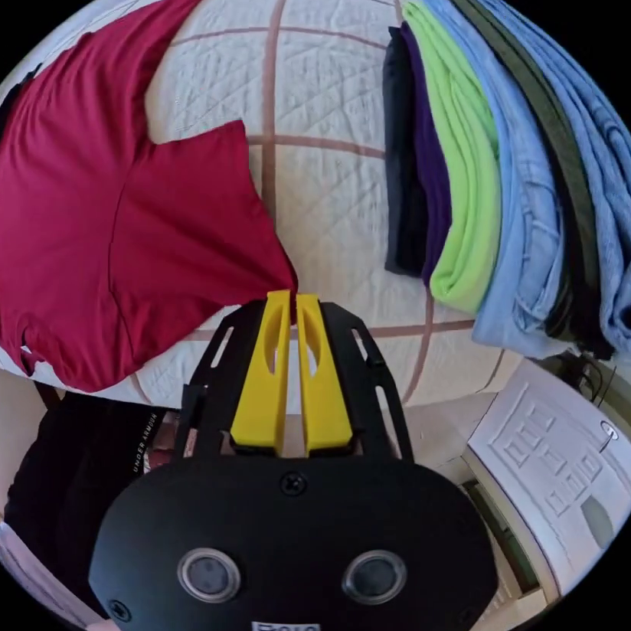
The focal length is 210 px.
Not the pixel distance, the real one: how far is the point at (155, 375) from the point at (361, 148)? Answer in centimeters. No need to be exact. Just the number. 39
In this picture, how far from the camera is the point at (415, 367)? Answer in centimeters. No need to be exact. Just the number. 28
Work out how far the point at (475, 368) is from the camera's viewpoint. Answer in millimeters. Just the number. 319
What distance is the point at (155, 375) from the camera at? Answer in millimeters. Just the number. 234
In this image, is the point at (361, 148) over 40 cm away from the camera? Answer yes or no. No
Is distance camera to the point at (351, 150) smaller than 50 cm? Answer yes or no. Yes
